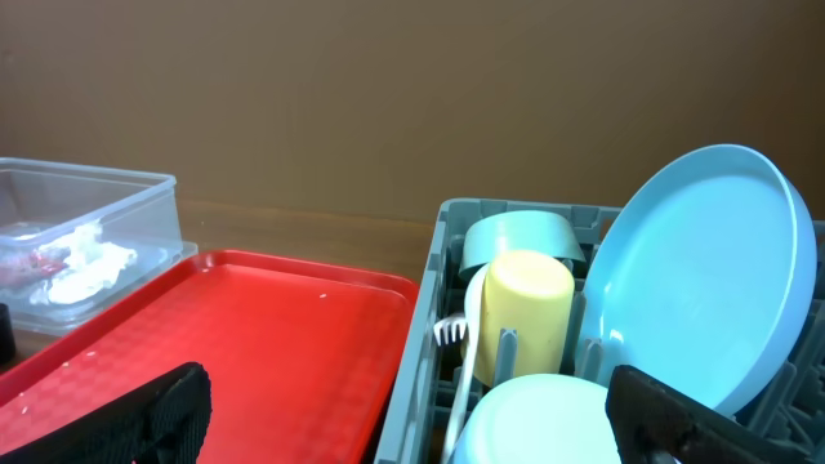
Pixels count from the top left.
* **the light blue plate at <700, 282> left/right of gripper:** Right.
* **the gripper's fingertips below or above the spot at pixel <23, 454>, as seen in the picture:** Above.
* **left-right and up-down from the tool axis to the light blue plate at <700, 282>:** 18.2 centimeters right; 6.6 centimeters down.
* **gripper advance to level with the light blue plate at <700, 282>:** 15.3 centimeters.
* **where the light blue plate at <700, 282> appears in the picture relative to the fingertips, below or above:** Above.
